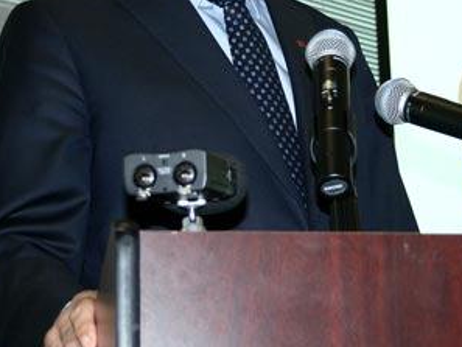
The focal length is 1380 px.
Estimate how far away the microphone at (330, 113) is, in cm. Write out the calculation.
Edges: (330, 28), (330, 199)
True size across the line of sight ~ 20.7 cm
Apparent size = 199 - 28 = 171 px
Depth = focal length * true size / apparent size = 1380 * 20.7 / 171 = 167.1 cm
